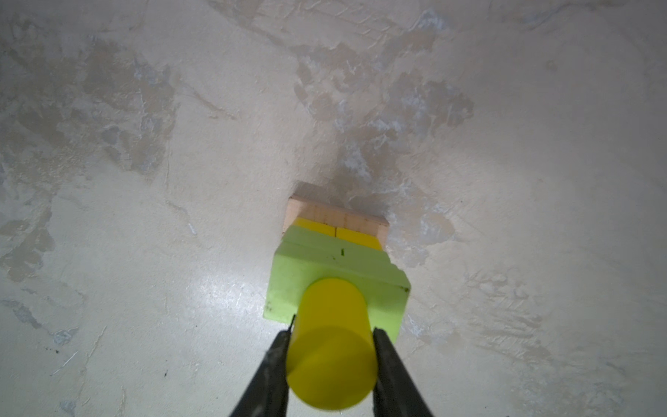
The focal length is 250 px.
the yellow cylinder at (331, 345) depth from viewpoint: 7.9 centimeters
straight-line distance the yellow cylinder at (331, 345) to point (344, 251): 5.3 centimeters
depth to point (77, 214): 20.3 centimeters
estimated depth of point (275, 265): 10.7 centimeters
Euclidean distance point (269, 220) to point (275, 265): 9.5 centimeters
camera range to point (286, 58): 17.7 centimeters
